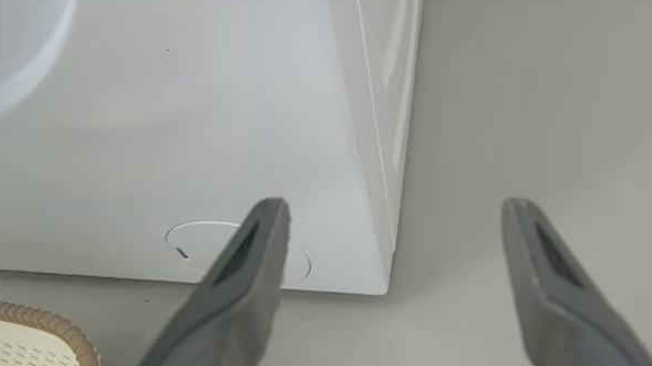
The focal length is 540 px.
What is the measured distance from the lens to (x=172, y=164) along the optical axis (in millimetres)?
351

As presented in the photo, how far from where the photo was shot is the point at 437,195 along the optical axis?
0.552 meters

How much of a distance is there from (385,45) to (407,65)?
0.578ft

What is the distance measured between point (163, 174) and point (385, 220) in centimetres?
16.9

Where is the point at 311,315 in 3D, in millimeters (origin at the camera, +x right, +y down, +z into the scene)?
(-14, 120, 496)

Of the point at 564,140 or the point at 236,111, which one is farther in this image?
the point at 564,140

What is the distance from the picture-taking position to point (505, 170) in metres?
0.556

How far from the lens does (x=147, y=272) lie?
19.56 inches

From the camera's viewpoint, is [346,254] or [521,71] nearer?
[346,254]

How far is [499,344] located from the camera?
445 millimetres

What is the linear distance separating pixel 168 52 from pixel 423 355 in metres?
0.319

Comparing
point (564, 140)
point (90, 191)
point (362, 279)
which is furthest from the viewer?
point (564, 140)

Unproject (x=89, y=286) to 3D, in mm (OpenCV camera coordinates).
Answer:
(-231, 101, 553)

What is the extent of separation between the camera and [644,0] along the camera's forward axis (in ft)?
2.235

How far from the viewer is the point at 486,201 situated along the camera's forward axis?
53.6 centimetres

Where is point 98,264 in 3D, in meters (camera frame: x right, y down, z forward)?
(-0.202, 0.073, 0.502)

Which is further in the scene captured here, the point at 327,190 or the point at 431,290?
the point at 431,290

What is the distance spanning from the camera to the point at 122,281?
55.2cm

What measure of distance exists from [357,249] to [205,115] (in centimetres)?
15.8

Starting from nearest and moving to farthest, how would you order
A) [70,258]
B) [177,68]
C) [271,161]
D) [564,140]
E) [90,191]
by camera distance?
1. [177,68]
2. [271,161]
3. [90,191]
4. [70,258]
5. [564,140]

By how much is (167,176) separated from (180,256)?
0.118 meters

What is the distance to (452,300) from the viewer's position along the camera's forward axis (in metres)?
0.478

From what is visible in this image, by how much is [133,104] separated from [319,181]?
0.114 meters
